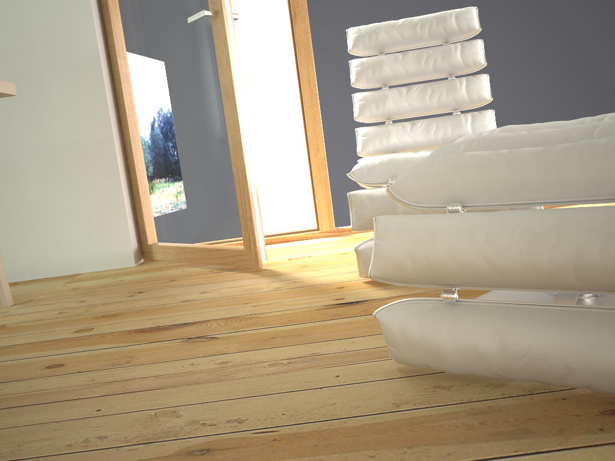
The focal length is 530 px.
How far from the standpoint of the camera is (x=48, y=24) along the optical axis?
2516 mm

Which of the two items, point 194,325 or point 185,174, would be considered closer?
point 194,325

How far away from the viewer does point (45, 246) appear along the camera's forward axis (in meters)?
2.63

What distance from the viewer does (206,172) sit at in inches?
89.0

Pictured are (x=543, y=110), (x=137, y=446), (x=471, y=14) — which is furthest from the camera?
(x=543, y=110)

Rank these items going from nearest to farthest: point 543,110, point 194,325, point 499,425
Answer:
point 499,425 → point 194,325 → point 543,110

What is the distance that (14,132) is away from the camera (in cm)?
257

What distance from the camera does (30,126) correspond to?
2.57 metres

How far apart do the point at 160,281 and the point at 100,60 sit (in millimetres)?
1137

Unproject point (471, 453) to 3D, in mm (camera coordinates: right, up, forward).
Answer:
(224, -327, 727)

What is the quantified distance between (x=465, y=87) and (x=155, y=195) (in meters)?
1.51

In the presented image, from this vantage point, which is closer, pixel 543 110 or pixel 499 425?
pixel 499 425

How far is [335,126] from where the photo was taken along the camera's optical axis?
272 cm

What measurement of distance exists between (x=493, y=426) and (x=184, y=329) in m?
0.92

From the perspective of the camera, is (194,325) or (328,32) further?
(328,32)

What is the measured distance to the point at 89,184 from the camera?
2.60 m

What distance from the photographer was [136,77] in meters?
2.53

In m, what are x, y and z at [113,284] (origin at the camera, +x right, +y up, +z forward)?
(-0.82, -0.30, 2.25)

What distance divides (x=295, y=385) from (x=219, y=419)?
0.54 ft

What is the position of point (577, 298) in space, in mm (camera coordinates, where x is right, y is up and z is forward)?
(567, -177, 1119)

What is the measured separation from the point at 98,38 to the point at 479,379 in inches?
92.8

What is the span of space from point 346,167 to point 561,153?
188 centimetres

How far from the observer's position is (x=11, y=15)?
2510 mm
